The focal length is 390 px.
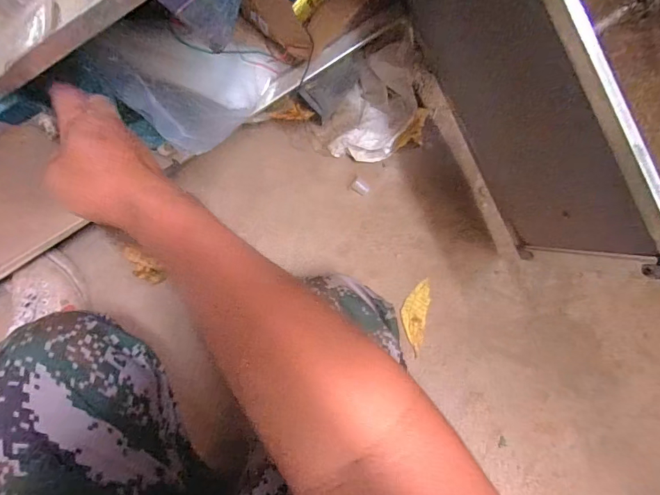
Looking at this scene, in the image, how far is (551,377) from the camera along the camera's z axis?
23.91 inches

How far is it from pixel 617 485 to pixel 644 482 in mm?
39

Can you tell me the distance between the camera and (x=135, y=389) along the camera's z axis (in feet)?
1.213

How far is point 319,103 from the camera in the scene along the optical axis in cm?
58.3

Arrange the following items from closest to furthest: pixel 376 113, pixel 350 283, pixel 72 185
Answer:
pixel 72 185 < pixel 350 283 < pixel 376 113

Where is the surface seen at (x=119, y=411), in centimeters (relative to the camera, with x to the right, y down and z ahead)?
(-18.8, 14.6, 35.1)

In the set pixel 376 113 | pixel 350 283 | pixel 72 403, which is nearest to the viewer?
pixel 72 403

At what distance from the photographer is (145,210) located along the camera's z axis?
0.268 m

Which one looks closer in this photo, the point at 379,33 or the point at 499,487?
the point at 379,33

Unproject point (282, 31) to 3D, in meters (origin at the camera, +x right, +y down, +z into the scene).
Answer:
(-0.060, -0.275, 0.500)

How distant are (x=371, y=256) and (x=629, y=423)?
45.8cm

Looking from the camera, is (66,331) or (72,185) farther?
(66,331)

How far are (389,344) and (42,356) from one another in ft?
1.167

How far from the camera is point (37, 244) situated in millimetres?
554

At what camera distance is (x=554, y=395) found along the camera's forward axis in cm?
60.9

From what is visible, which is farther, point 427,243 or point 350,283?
point 427,243

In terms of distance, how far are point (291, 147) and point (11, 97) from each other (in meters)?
0.389

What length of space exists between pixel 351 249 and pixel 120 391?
0.376m

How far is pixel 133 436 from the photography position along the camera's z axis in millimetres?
351

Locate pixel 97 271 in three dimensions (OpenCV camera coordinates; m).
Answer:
(-0.391, 0.040, 0.659)

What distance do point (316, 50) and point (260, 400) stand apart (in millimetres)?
476

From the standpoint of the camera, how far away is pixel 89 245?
0.658 meters

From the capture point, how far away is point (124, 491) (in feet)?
1.099
